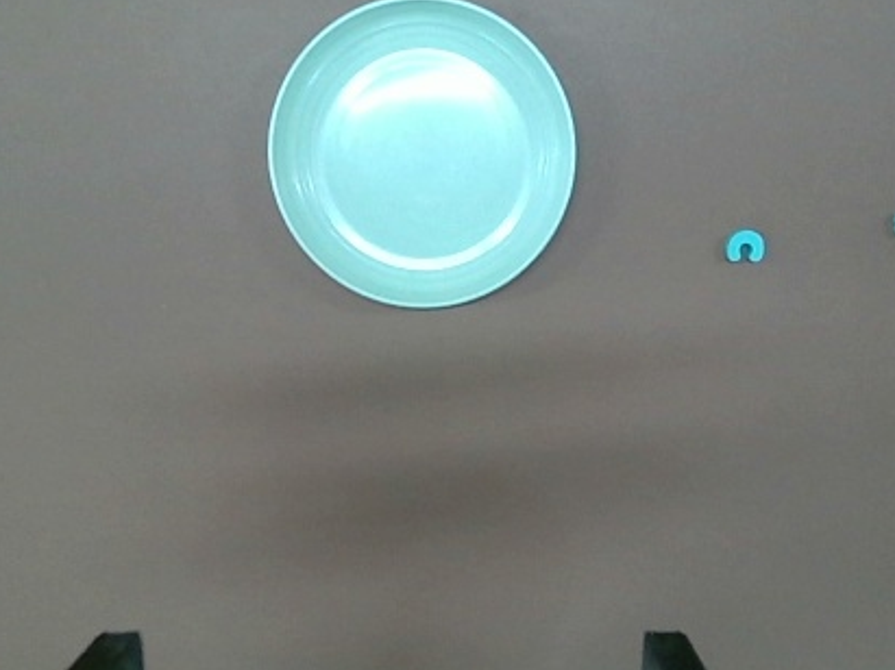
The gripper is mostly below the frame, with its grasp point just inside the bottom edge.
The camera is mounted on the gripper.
Question: Measure how far the plate at (421, 135) is from the gripper's fingertips. Use cm. Number only.
Answer: 43.7

